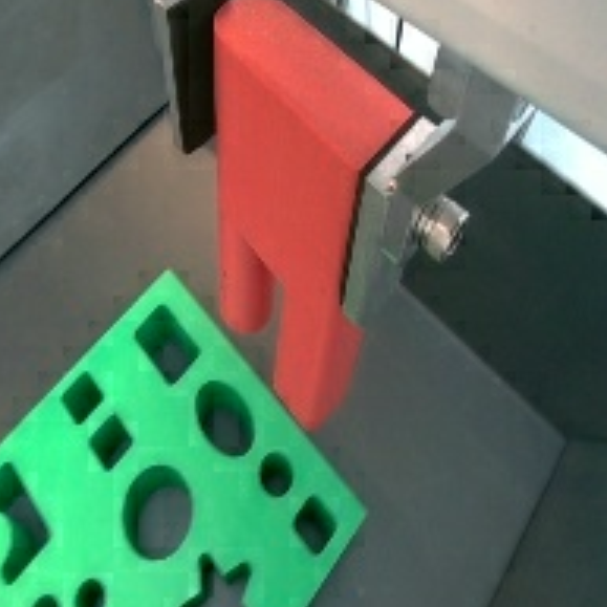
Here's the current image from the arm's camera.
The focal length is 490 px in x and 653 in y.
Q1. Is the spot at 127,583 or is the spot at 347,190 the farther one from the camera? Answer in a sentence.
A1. The spot at 127,583 is the more distant one.

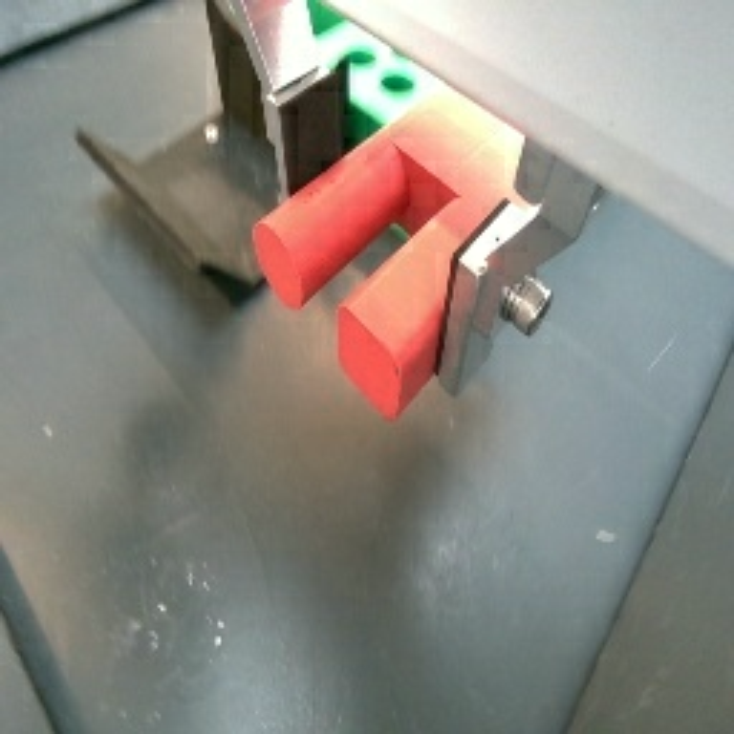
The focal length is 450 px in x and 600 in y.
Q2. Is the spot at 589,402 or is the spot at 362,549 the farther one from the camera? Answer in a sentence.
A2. The spot at 589,402 is the more distant one.

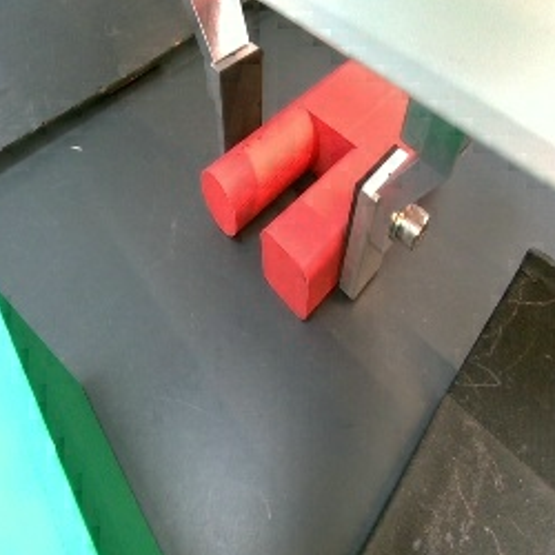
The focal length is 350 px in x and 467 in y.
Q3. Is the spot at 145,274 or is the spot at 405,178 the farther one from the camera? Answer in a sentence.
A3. The spot at 145,274 is the more distant one.

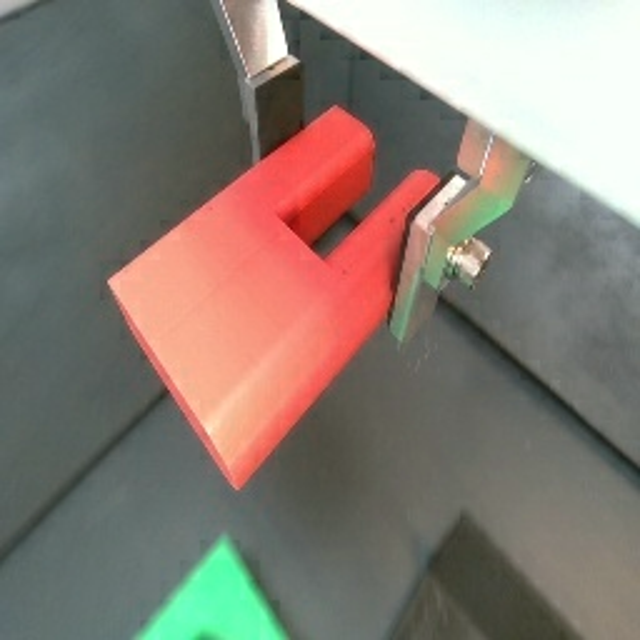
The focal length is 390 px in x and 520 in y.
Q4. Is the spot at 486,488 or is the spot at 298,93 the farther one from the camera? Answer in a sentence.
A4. The spot at 486,488 is the more distant one.

